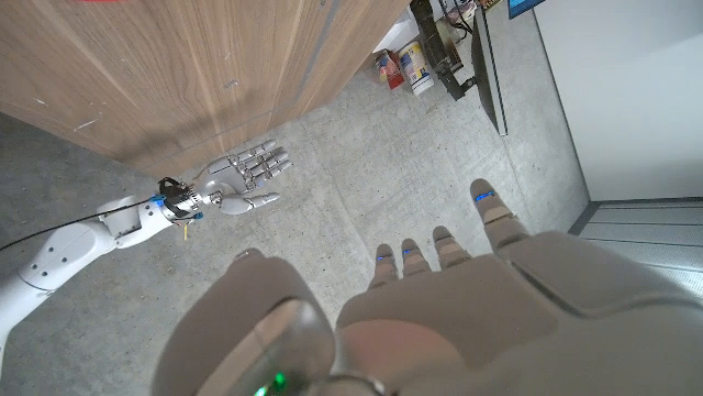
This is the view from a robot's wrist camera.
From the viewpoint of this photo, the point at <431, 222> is 1339mm away.
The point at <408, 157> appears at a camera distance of 1278mm.
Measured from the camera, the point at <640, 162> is 1727mm away.
